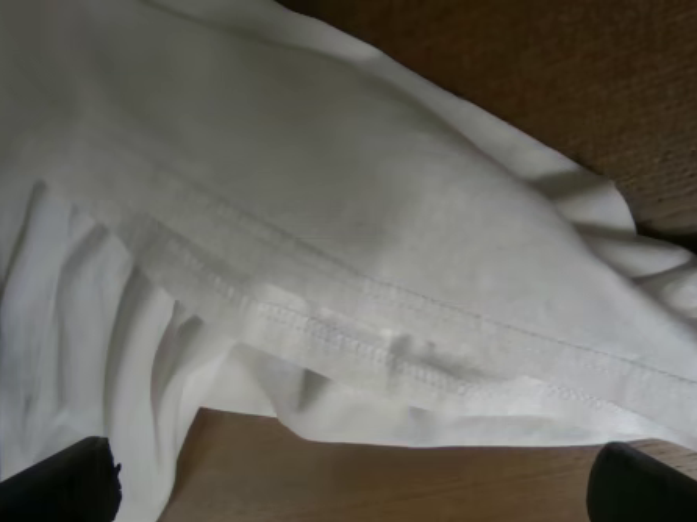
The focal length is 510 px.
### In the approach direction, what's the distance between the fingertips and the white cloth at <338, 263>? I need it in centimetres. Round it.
9 centimetres more.

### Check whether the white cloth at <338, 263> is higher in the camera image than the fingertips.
Yes.

